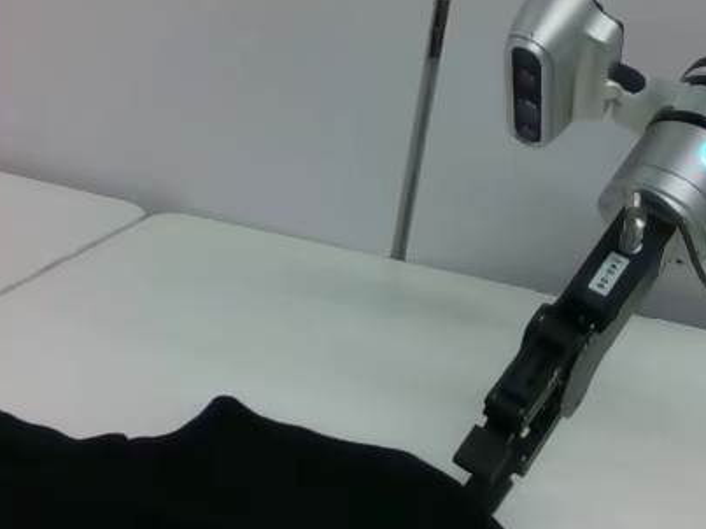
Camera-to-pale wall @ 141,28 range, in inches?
32.5
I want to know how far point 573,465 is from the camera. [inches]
21.5
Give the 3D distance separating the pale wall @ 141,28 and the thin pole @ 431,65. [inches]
8.9
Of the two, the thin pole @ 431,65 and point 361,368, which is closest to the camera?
point 361,368
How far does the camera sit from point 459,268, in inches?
32.4
